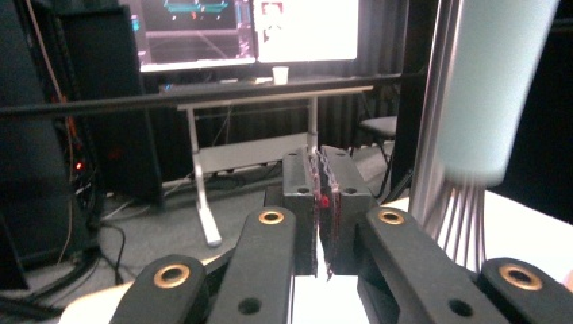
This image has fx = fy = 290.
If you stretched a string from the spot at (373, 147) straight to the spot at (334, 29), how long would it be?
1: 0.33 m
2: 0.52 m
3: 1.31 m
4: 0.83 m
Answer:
3
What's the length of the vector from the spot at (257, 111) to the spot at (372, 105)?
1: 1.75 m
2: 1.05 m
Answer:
2
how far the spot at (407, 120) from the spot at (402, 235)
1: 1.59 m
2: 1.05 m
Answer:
1
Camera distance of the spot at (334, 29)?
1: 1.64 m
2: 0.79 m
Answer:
1
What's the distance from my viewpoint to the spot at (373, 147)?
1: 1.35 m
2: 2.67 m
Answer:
2
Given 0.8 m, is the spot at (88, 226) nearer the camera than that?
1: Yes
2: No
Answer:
2
